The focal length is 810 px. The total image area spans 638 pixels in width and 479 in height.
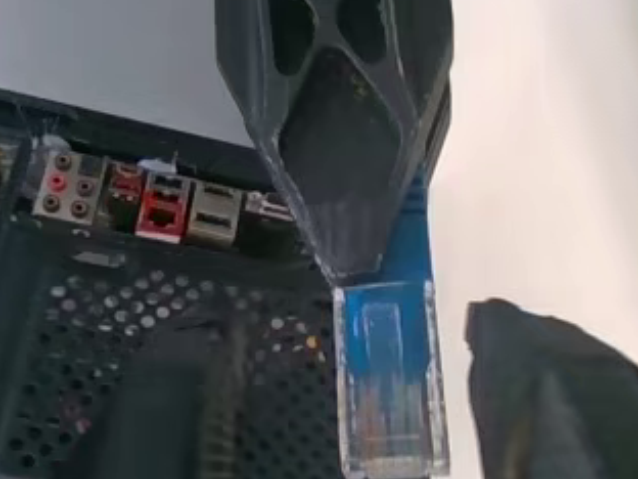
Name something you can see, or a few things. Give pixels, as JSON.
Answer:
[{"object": "blue ethernet cable", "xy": [389, 379]}]

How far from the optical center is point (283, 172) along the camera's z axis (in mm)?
88

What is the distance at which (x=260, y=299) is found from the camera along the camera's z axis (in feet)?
1.092

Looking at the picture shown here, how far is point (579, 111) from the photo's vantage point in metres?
0.269

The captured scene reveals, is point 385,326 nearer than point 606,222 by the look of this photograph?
Yes

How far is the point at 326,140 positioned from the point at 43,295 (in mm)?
245

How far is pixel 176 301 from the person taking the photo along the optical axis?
0.321 meters

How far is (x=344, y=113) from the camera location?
87mm

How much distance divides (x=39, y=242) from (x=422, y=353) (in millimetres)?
262

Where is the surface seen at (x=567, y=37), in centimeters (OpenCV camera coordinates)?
(8.7, -7.1, 28.8)

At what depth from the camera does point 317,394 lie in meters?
0.318

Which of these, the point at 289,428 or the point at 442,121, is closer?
the point at 442,121

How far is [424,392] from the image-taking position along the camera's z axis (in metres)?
0.083

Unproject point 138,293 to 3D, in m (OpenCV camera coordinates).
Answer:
(-0.072, 0.022, 0.318)

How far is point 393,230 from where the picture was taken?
0.290 ft

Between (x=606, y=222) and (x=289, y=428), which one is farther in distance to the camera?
(x=289, y=428)

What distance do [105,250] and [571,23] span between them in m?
0.196
